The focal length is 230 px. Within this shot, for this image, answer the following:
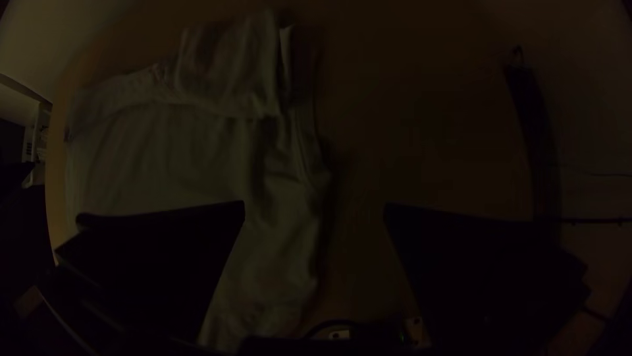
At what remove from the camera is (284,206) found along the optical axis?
0.773ft

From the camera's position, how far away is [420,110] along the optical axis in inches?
9.57

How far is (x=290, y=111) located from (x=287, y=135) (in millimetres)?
29

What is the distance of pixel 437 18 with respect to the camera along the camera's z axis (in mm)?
263

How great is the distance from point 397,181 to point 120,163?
0.408m

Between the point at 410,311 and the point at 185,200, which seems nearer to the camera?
the point at 410,311

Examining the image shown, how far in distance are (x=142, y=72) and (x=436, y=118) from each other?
42.3 cm

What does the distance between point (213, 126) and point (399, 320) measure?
33.0cm

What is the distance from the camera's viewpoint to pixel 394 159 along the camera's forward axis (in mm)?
237

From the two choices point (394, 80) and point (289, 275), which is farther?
point (394, 80)

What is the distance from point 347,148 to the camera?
0.243 metres

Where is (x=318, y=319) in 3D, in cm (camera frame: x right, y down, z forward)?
(0.5, 19.7, 21.0)

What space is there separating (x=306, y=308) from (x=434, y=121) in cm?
26.5

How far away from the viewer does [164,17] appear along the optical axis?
0.319 m

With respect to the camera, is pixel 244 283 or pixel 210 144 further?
pixel 210 144

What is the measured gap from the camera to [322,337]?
20.3 centimetres

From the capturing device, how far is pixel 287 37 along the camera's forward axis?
26.2cm

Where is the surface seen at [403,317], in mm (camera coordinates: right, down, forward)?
(106, 200, 200)

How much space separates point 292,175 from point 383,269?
147 millimetres

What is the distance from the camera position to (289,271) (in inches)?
8.77

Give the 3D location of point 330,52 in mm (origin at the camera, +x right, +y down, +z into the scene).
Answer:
(19, -123, 265)
